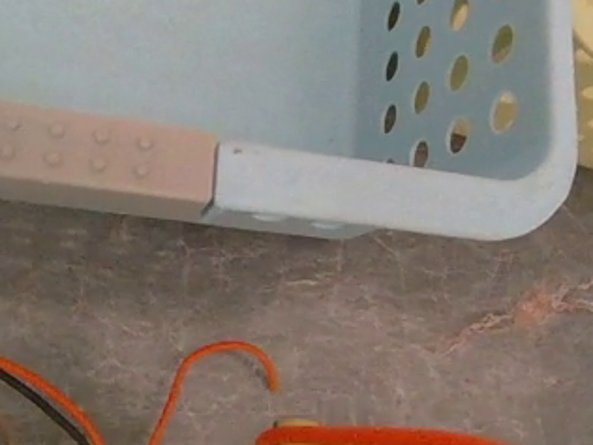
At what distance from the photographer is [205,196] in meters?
0.11

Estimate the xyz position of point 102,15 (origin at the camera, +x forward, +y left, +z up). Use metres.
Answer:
(0.195, 0.052, 0.056)

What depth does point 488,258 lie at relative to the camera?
0.22 meters

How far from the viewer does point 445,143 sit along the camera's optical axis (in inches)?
6.52

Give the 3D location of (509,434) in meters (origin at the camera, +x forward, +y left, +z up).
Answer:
(0.213, -0.060, -0.060)

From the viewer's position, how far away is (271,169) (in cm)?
11.3

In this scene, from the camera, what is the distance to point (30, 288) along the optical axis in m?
0.18

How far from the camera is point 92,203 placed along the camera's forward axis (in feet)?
0.37

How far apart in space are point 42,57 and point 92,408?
0.295 ft

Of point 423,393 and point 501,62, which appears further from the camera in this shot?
point 423,393

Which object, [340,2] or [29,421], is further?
[340,2]

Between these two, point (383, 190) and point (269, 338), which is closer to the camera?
point (383, 190)

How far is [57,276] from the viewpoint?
0.18 metres

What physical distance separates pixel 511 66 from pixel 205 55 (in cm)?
8.9

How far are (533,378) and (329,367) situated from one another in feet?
0.21

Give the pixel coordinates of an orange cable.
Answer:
[380,440]

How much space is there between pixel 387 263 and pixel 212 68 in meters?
0.07

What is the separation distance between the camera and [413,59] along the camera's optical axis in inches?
7.27
